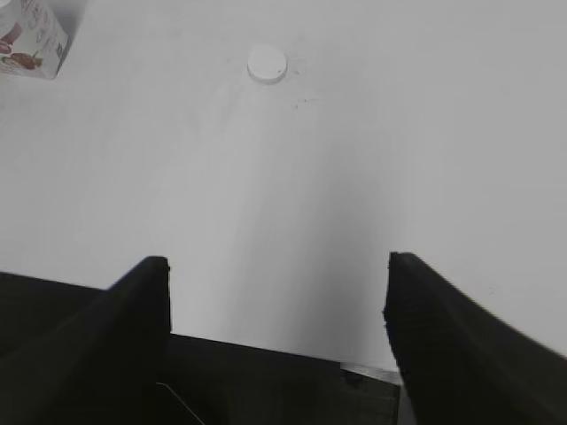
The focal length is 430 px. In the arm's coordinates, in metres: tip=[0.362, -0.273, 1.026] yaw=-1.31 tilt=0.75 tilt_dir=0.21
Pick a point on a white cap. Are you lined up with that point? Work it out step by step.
White cap: pixel (267, 61)
Where the gripper would land if lowered straight down: (261, 321)
Gap right in the picture ≈ 0.004 m
Gap up in the picture ≈ 0.242 m
Picture right, in the arm's axes = (cos(yaw), sin(yaw)) = (cos(-1.31), sin(-1.31)) = (0.258, -0.966)
Picture up, in the arm's axes = (-sin(yaw), cos(yaw)) = (0.966, 0.258)
Move = gap right * picture right + gap up * picture up = 0.004 * (0.258, -0.966) + 0.242 * (0.966, 0.258) = (0.235, 0.059) m
Target = tip + move = (0.362, -0.273) + (0.235, 0.059) = (0.597, -0.214) m
Distance to move = sqrt(0.235^2 + 0.059^2) = 0.242 m
Lined up (within 0.02 m)? 0.242 >= 0.02, so no
